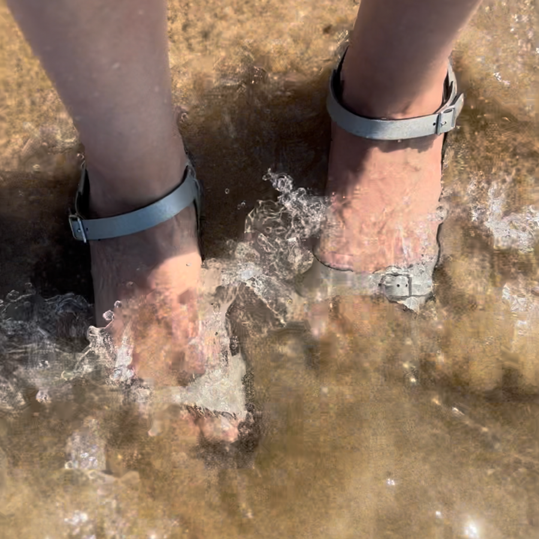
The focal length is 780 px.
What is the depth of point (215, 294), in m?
0.533
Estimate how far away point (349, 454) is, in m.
0.493
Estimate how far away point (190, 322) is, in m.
0.522
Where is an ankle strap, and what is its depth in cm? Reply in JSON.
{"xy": [396, 126], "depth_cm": 50.8}
